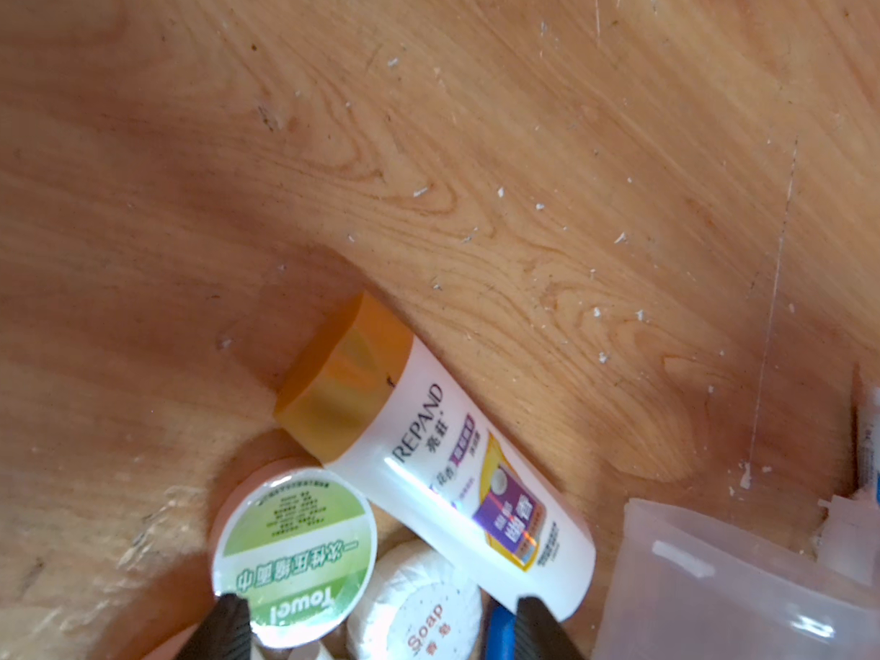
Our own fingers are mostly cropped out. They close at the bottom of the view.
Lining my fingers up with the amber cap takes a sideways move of 9 mm left.
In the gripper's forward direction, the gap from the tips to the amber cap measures 41 mm.
